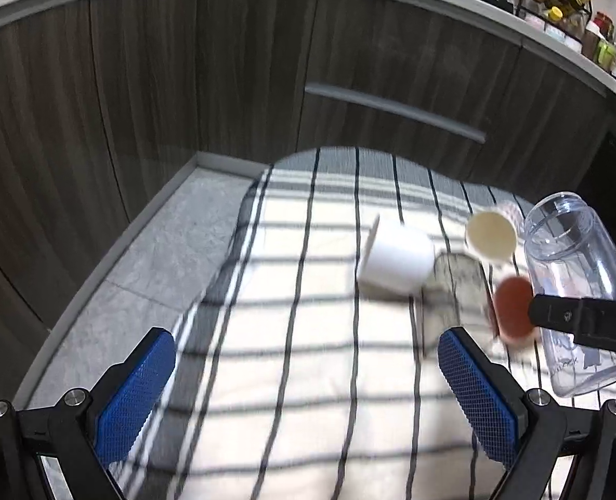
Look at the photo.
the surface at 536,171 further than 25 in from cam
Yes.
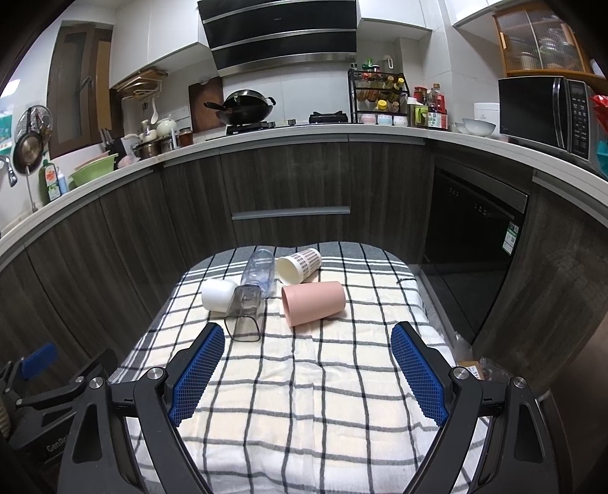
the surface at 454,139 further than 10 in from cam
Yes.
